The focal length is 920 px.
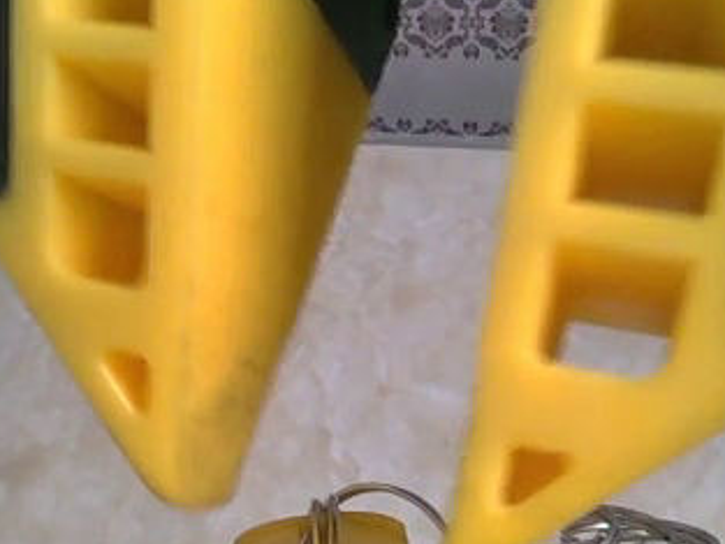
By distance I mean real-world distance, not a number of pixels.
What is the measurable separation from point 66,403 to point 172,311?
1.855 ft

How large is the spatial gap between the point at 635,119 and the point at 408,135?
77.6cm

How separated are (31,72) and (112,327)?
0.025 m

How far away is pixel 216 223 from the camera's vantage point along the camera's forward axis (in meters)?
0.084

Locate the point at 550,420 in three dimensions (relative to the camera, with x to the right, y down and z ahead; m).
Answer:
(0.015, 0.012, 0.075)

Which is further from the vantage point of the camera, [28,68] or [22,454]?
[22,454]

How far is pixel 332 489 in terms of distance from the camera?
551mm

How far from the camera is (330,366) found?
24.27 inches

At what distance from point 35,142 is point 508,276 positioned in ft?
0.150

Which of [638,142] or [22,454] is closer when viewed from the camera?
[638,142]

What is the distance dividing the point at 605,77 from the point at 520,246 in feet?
0.047

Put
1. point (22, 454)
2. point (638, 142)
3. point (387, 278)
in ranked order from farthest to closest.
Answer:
point (387, 278) > point (22, 454) > point (638, 142)

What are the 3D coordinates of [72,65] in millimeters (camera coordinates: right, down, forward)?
(-27, -19, 85)

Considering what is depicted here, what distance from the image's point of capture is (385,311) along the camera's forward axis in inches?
25.44

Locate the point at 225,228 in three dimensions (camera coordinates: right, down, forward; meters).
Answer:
(-0.013, -0.004, 0.087)

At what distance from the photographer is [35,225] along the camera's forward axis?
0.087 metres

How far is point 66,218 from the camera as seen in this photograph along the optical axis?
8.8 cm

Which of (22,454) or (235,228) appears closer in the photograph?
(235,228)

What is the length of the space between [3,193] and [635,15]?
6.0 centimetres

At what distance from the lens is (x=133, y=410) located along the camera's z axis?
0.087m

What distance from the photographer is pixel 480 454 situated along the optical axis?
0.077 m

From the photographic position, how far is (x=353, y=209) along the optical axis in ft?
2.362

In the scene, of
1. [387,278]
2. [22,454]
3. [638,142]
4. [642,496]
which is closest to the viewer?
[638,142]
